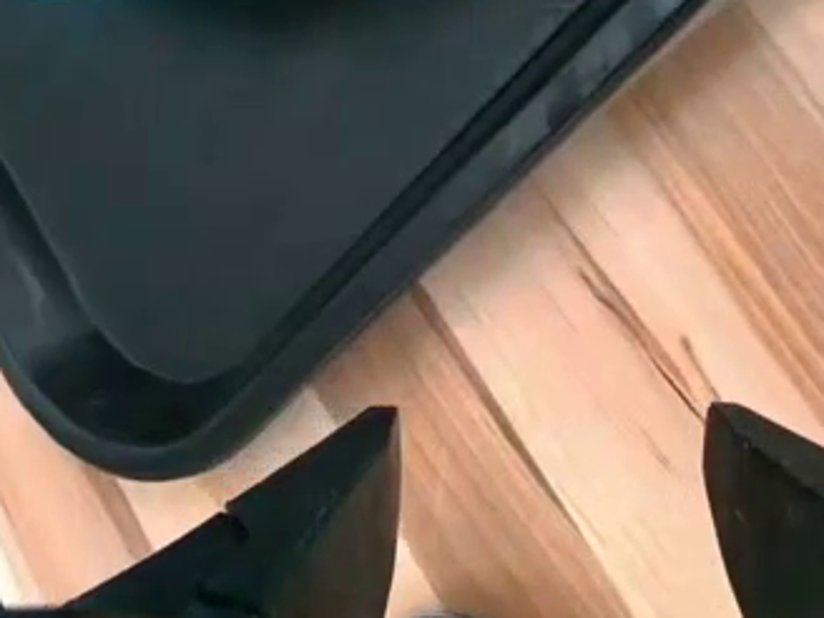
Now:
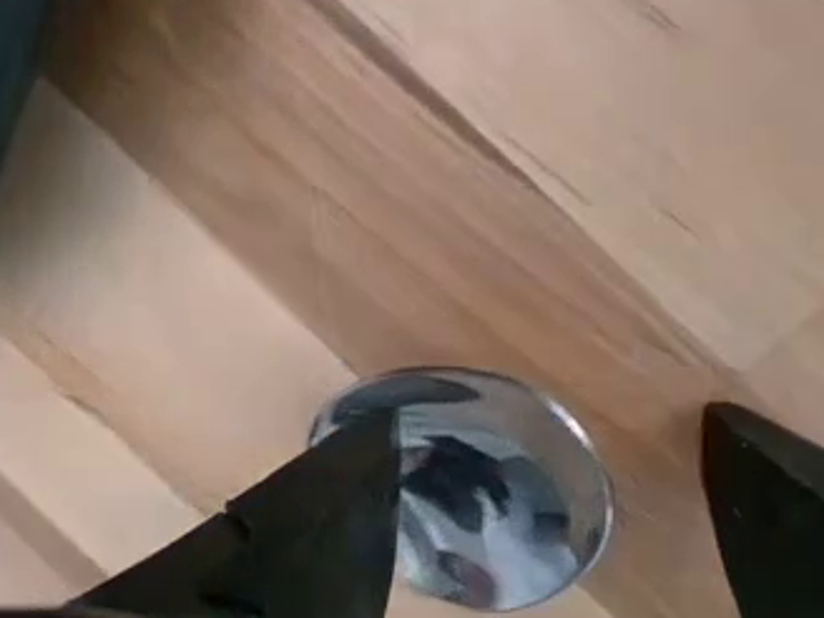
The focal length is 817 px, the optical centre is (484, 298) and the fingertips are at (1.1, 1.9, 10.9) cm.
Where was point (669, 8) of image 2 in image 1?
[667, 452]
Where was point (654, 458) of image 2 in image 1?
out of view
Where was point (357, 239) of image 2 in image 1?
[459, 516]
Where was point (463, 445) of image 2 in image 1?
out of view
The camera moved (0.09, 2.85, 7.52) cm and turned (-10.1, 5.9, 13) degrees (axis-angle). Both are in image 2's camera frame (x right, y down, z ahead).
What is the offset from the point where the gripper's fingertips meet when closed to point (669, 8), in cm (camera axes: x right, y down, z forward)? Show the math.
Match in image 1: (667, 452)
Lens distortion: small
With the camera's turn undone = (667, 452) rotated by (10.1, -5.9, -13) degrees = (592, 272)
Disparity in y = 272 - 8 = 264 px
Pixels from centre = 272 - 298 = -26 px
Depth = (focal length * move down - pixels from centre * move ahead) / disparity = (817 * 2.85 - (-26) * 7.52) / 264 = (2328.45 - (-195.52)) / 264 = 2523.97 / 264 = 9.6 cm
Right of the camera = (x - centre x) * depth / focal length = (669 - 484) * 9.6 / 817 = 2.2 cm
Down from the camera = (y - centre y) * depth / focal length = (8 - 298) * 9.6 / 817 = -3.4 cm
From the fingertips = (right, down, depth) - fingertips = (2.2, -3.4, 9.6) - (1.1, 1.9, 10.9) = (1.1, -5.3, -1.3) cm
Between the fingers? no
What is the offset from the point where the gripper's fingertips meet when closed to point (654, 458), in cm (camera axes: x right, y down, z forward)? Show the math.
Match in image 1: out of view, so can't triangulate
Depth ~ 11.8 cm
Right of the camera = (x - centre x) * depth / focal length = (654 - 484) * 11.8 / 817 = 2.5 cm
Down from the camera = (y - centre y) * depth / focal length = (458 - 298) * 11.8 / 817 = 2.3 cm
From the fingertips = (right, down, depth) - fingertips = (2.5, 2.3, 11.8) - (1.1, 1.9, 10.9) = (1.4, 0.4, 0.9) cm
Between the fingers? maybe
